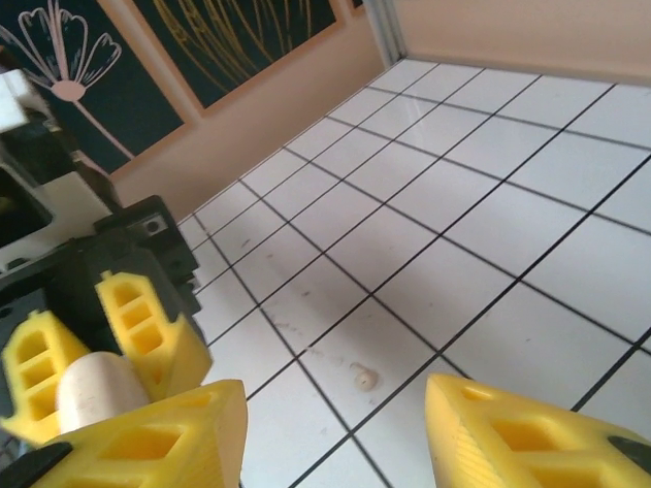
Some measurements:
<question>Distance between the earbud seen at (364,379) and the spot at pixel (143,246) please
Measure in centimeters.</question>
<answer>Approximately 23.2 cm.</answer>
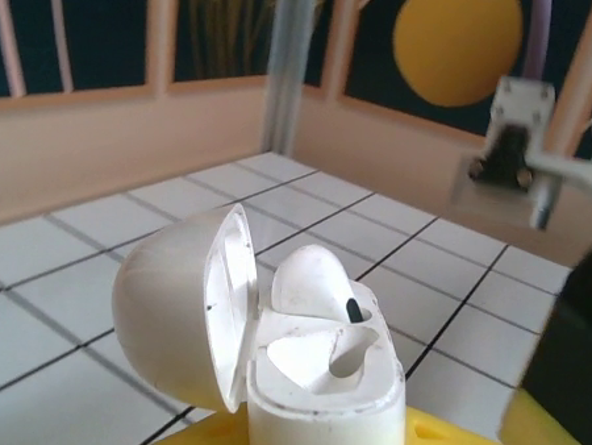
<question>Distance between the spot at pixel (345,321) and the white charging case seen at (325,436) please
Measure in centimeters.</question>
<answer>Approximately 2.5 cm.</answer>
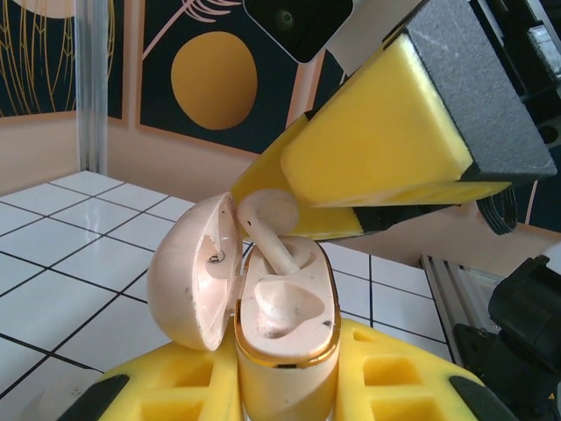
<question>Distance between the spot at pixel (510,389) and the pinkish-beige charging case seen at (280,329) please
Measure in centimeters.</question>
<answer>Approximately 39.2 cm.</answer>
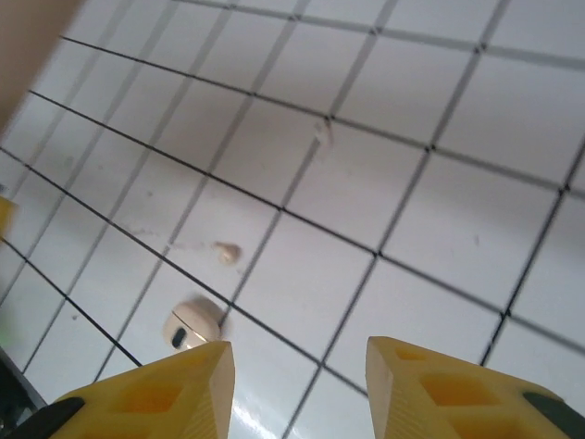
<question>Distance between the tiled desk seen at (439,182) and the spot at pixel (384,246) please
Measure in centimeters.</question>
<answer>Approximately 6.8 cm.</answer>
